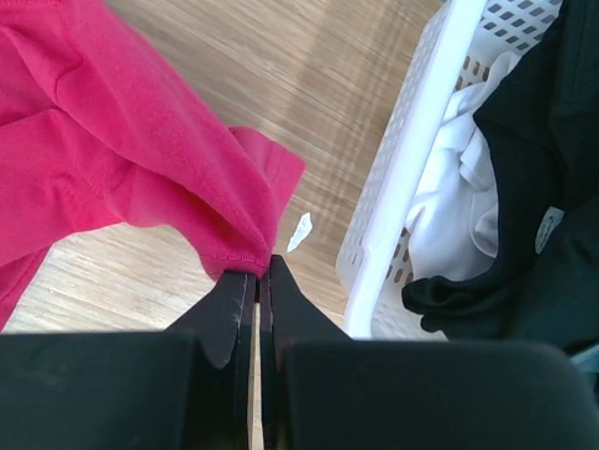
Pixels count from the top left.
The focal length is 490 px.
The spot at 589,43 is how far from the camera in centimeters? Roughly is fine. Answer: 28cm
For my depth test, please say which of the spot at 489,319 and the spot at 272,273 is the farther object. Answer: the spot at 489,319
Depth order question: does the spot at 35,297 come after the spot at 462,354 going away from the camera? Answer: yep
What's farther from the viewpoint: the spot at 222,119 or the spot at 183,213? Answer: the spot at 222,119
Tell me the distance between the spot at 183,213 and the spot at 272,273. Measure in centimeters. Roughly is fine. Answer: 6cm
